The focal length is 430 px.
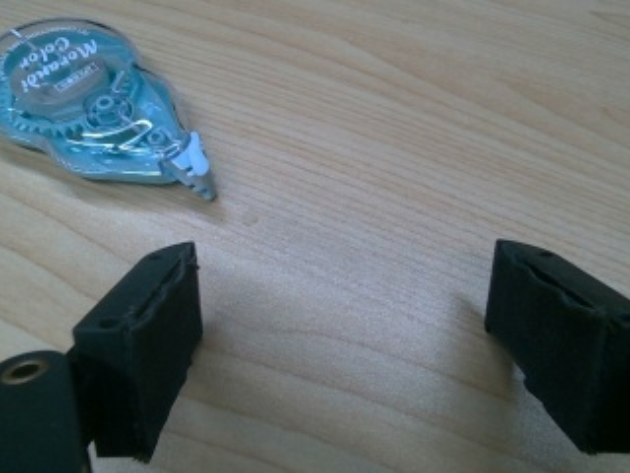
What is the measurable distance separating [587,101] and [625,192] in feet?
0.125

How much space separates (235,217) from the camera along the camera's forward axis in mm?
122

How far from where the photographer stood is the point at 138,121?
124 millimetres

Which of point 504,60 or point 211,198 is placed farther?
point 504,60

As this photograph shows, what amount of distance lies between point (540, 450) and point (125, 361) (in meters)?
0.088

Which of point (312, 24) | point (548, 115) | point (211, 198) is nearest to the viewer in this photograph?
point (211, 198)

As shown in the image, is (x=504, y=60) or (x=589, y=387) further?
(x=504, y=60)

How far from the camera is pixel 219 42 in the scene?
160 mm

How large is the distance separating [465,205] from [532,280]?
5.3 centimetres

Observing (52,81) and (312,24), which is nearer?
(52,81)

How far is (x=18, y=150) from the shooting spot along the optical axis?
132 millimetres

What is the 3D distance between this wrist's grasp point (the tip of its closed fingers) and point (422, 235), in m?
0.025

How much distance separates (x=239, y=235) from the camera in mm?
119

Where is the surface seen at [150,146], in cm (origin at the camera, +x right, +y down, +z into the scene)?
(-4.7, -2.5, 12.1)

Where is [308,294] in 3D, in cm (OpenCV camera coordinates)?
(-0.2, 1.5, 11.1)

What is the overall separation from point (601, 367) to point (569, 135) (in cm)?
10.2

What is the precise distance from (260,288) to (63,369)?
0.058 m

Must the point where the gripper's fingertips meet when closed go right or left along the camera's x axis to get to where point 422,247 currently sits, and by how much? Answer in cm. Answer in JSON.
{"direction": "right", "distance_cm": 2.3}

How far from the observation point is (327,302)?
10.9cm

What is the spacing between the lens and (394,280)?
11.3 centimetres

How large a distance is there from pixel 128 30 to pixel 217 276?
114 millimetres

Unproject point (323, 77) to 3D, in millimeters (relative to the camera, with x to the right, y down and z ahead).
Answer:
(3, -56, 151)

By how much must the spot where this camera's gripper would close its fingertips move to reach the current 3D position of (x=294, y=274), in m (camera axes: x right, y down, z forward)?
(-0.012, 0.004, 0.001)

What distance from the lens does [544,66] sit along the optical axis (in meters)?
0.157

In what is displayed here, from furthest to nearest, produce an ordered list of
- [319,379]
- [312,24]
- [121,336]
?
[312,24] → [319,379] → [121,336]

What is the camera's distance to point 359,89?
148 millimetres

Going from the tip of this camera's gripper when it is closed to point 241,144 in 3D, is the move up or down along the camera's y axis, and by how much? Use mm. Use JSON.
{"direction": "up", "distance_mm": 35}
